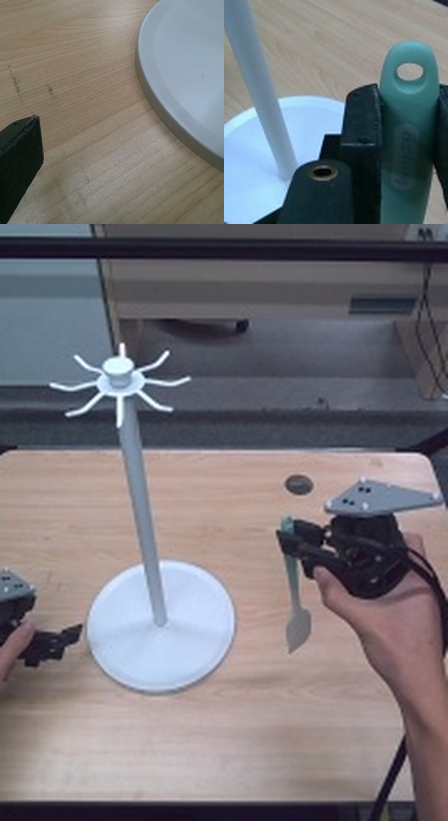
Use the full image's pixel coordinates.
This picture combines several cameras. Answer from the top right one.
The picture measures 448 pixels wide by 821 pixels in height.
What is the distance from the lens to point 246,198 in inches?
14.22

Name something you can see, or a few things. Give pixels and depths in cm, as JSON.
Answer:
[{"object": "spatula", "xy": [407, 142], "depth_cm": 10.8}]

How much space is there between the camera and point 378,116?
88 mm

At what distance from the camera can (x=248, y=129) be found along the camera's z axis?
1.370 feet

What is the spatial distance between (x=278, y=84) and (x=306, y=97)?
0.056 m

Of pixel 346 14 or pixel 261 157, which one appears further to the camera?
pixel 346 14

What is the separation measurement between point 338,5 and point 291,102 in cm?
22.5

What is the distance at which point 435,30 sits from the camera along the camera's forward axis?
52.2cm

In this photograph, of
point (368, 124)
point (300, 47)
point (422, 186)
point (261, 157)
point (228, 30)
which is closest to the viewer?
point (368, 124)

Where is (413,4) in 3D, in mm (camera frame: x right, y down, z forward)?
(126, -175, 571)

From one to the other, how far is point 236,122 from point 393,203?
0.323m

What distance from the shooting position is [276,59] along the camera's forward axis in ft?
1.667

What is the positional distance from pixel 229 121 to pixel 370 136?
370mm

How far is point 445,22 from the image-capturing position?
0.534 metres

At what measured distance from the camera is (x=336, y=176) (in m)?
0.071

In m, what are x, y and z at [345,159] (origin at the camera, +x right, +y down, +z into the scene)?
(0.002, 0.010, 0.077)

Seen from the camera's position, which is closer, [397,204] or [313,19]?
[397,204]

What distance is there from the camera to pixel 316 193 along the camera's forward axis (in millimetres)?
67
